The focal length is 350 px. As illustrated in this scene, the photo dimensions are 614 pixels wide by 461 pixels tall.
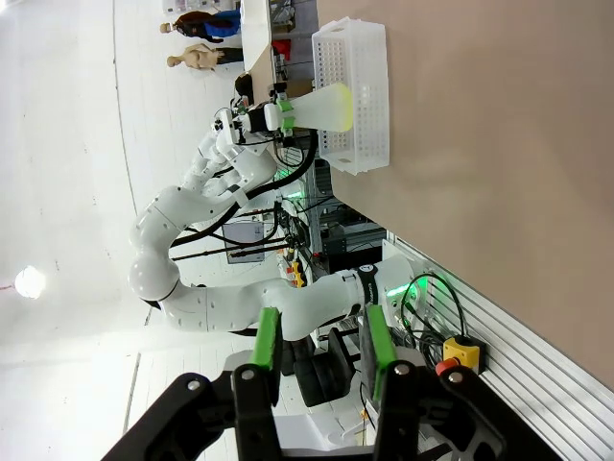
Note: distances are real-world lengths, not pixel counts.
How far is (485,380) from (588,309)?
446 millimetres

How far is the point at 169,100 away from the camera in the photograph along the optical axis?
3.579 metres

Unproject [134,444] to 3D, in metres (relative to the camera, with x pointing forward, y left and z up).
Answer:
(0.070, 0.044, -0.053)

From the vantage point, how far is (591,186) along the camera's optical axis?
0.248m

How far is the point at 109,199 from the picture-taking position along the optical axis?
3.688 m

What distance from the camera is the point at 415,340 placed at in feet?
2.818

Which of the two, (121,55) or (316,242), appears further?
(121,55)

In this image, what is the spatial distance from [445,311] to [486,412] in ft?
2.473

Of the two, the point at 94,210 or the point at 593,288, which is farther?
the point at 94,210

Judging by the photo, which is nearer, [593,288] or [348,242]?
[593,288]

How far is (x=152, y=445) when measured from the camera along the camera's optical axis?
0.071m

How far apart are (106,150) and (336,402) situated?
3.641 meters

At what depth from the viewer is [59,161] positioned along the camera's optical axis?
10.921 feet

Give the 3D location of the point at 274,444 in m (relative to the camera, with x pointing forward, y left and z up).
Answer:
(0.076, 0.008, -0.052)

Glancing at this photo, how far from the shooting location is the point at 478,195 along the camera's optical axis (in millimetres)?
419

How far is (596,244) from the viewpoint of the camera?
0.252 m

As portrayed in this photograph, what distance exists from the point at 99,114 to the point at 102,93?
0.823 ft

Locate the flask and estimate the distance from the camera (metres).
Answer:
[326,105], 0.670 metres
